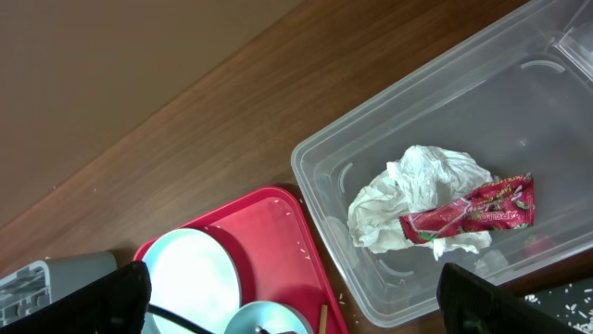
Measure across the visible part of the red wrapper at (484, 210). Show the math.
Actual size ≈ 13.2 cm
Endpoints: (403, 230), (532, 199)
Apparent size = √((532 − 403)² + (230 − 199)²) = 133 px
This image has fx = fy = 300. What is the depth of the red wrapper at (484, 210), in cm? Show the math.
Distance from the camera = focal length × actual size ÷ apparent size = 300 × 13.2 ÷ 133 = 29.8 cm
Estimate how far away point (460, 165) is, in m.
0.321
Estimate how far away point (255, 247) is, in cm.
41.3
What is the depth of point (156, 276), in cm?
46.5
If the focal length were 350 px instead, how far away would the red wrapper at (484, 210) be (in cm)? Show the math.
Distance from the camera = focal length × actual size ÷ apparent size = 350 × 13.2 ÷ 133 = 34.7 cm
